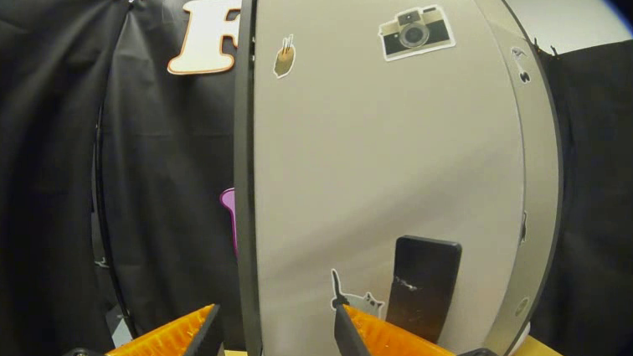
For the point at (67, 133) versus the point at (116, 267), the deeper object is the point at (116, 267).
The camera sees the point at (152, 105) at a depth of 0.574 m.
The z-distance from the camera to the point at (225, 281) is 0.619 m.
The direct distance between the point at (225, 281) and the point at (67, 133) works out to 0.586 m.
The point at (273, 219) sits 0.252 m from the camera.
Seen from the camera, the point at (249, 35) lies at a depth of 0.281 m.
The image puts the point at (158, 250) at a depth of 0.575 m.
